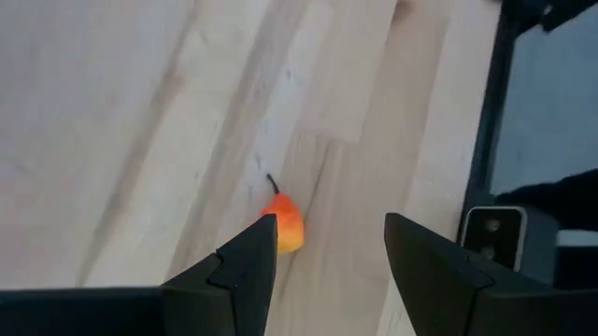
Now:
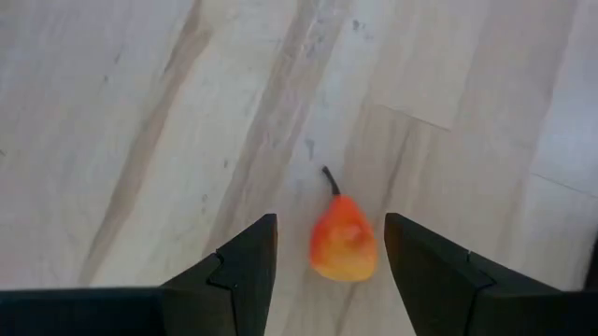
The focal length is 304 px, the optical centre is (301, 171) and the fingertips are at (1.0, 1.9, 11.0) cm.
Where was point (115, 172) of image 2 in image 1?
[111, 184]
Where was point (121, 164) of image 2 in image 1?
[116, 178]
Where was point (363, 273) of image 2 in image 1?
[296, 244]
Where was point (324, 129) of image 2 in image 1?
[267, 147]
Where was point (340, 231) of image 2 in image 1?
[280, 218]
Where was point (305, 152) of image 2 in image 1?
[254, 164]
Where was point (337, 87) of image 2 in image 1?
[276, 117]
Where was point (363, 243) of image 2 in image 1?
[296, 224]
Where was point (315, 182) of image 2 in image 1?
[262, 185]
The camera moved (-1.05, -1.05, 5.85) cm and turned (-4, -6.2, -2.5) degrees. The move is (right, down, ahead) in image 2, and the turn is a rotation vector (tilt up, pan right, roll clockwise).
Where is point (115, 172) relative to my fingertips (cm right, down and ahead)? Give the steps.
Match in image 1: (111, 184)
Lens distortion: small
Corrected for the turn = (111, 184) rotated by (4, 6.2, 2.5) degrees = (154, 155)
Disparity in x = 154 - 115 = 39 px
Pixels from centre = 154 - 301 = -147 px
Depth = (focal length × move right - pixels from centre × move ahead) / disparity = (304 × (-1.05) - (-147) × 5.85) / 39 = (-319.2 - (-859.95)) / 39 = 540.75 / 39 = 13.9 cm
Right of the camera = (x - centre x) × depth / focal length = (115 - 301) × 13.9 / 304 = -8.5 cm
Down from the camera = (y - centre y) × depth / focal length = (172 - 171) × 13.9 / 304 = 0.0 cm
From the fingertips = (right, down, depth) - fingertips = (-8.5, 0.0, 13.9) - (1.0, 1.9, 11.0) = (-9.5, -1.9, 2.9) cm
Between the fingers? no
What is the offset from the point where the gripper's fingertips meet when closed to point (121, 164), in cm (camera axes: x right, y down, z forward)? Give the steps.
Match in image 1: (116, 178)
Lens distortion: small
Corrected for the turn = (116, 178) rotated by (4, 6.2, 2.5) degrees = (159, 150)
Disparity in x = 159 - 121 = 38 px
Pixels from centre = 159 - 301 = -142 px
Depth = (focal length × move right - pixels from centre × move ahead) / disparity = (304 × (-1.05) - (-142) × 5.85) / 38 = (-319.2 - (-830.7)) / 38 = 511.5 / 38 = 13.5 cm
Right of the camera = (x - centre x) × depth / focal length = (121 - 301) × 13.5 / 304 = -8.0 cm
Down from the camera = (y - centre y) × depth / focal length = (164 - 171) × 13.5 / 304 = -0.3 cm
From the fingertips = (right, down, depth) - fingertips = (-8.0, -0.3, 13.5) - (1.0, 1.9, 11.0) = (-9.0, -2.2, 2.5) cm
Between the fingers? no
